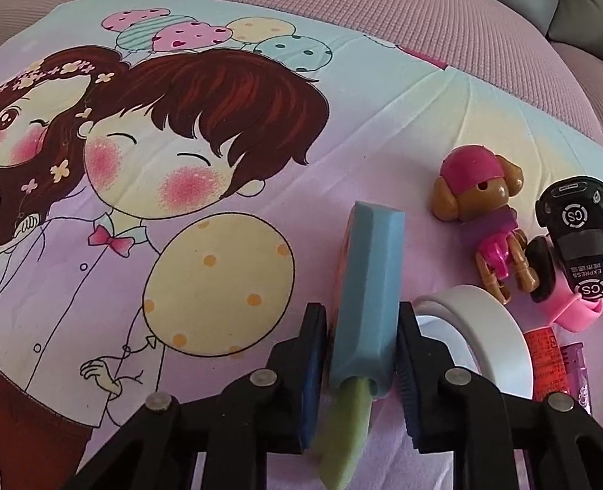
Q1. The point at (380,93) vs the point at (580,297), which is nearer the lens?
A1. the point at (580,297)

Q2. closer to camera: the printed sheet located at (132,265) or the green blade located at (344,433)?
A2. the green blade

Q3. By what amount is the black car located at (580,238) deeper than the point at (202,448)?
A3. 37 mm

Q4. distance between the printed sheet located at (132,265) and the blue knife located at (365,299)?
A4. 99 mm

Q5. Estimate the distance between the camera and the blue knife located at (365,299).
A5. 99 mm

